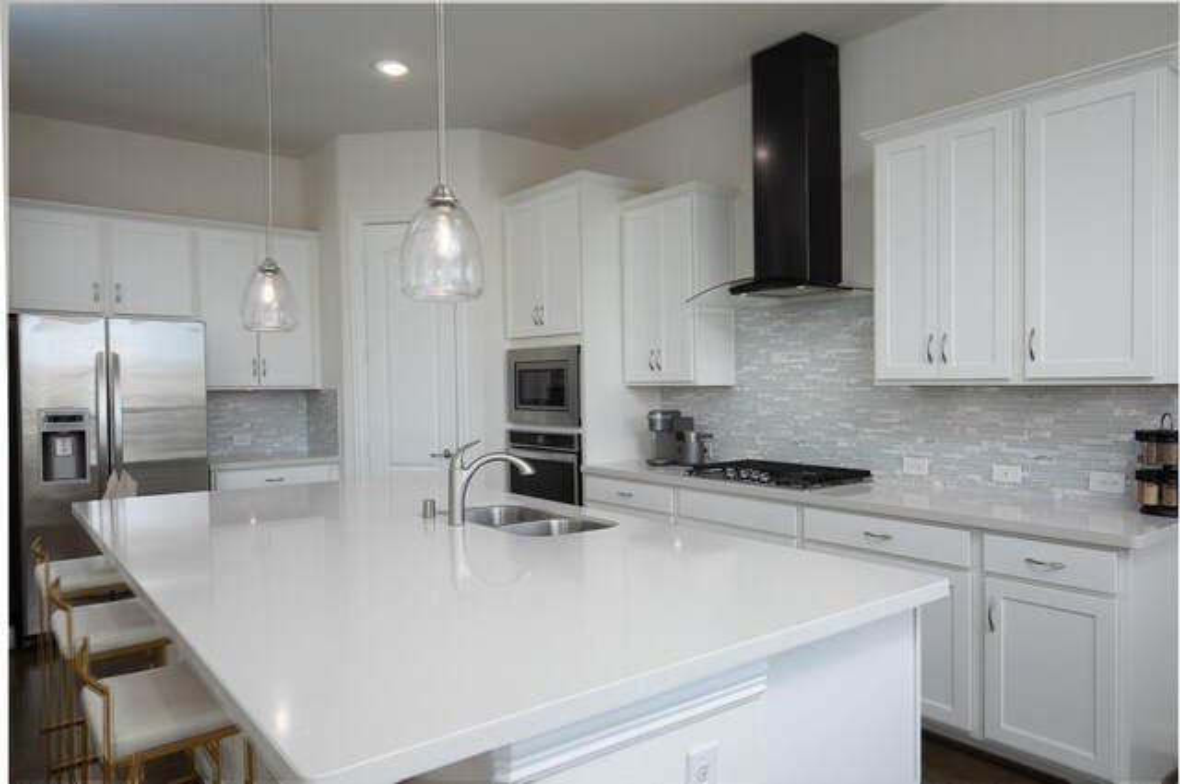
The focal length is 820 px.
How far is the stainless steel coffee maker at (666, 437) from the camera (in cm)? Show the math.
Opposite edges: (663, 408), (663, 465)
Actual size: about 30.3 cm
Size in the image = 465 - 408 = 57 px
Depth = focal length * actual size / size in the image = 820 * 30.3 / 57 = 435.9 cm
